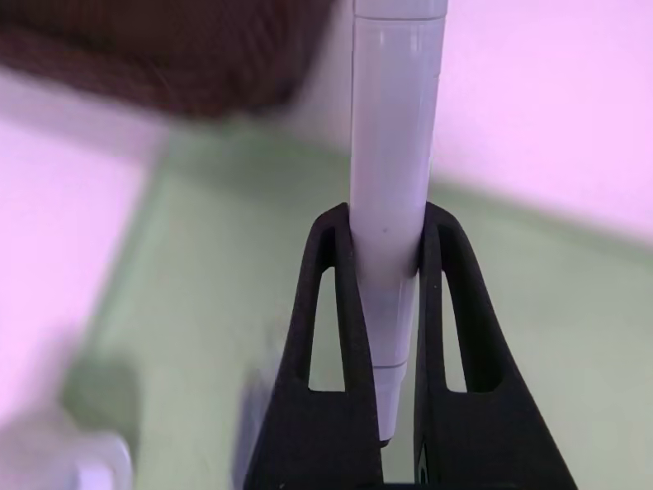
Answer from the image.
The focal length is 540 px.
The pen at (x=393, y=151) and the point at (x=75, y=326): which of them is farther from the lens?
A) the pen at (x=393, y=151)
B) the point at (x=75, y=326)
B

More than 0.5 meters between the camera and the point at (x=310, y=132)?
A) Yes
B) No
B

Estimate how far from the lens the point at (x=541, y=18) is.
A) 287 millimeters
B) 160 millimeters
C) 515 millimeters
A

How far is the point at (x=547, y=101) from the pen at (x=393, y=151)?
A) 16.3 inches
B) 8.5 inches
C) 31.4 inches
B

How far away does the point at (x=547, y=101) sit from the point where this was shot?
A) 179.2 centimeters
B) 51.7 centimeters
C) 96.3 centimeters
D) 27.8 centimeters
D

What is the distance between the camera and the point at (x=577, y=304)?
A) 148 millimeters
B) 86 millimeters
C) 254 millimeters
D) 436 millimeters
C

